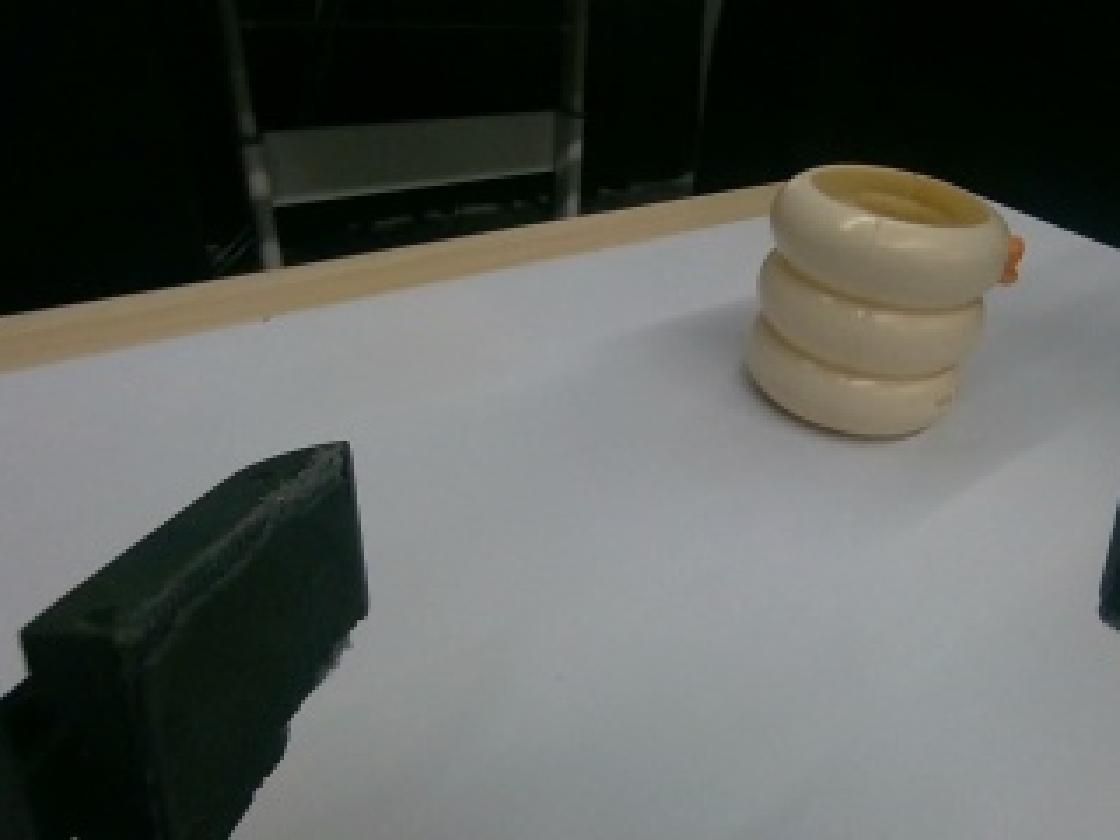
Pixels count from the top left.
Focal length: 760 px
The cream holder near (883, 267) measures 10 centimetres across.
